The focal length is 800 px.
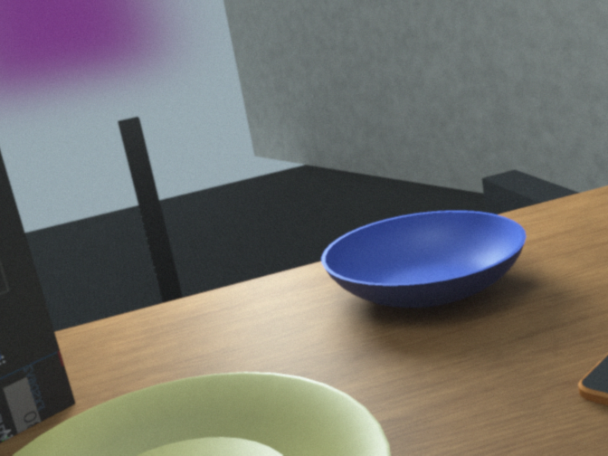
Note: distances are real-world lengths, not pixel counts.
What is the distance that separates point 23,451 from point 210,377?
127mm

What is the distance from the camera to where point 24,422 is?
0.558 meters

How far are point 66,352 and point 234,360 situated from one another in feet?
0.542

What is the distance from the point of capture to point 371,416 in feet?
1.517

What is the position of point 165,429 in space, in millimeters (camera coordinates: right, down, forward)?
(-89, 129, 513)

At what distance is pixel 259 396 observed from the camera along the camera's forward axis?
1.702ft

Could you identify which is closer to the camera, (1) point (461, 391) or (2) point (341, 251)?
(1) point (461, 391)

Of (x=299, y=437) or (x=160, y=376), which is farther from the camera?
(x=160, y=376)

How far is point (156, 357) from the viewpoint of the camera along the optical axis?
636 millimetres

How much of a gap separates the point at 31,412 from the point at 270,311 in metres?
0.213

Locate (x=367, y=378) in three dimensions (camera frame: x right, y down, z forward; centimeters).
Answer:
(4.3, 10.2, 54.7)

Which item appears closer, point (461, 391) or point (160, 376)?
point (461, 391)

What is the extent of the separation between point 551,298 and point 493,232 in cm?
9.6

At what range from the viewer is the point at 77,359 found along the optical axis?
659mm

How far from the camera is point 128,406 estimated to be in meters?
0.530

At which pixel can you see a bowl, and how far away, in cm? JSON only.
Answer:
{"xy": [424, 257], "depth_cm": 72.0}

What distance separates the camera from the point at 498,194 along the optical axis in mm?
2347

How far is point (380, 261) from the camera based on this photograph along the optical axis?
2.359ft
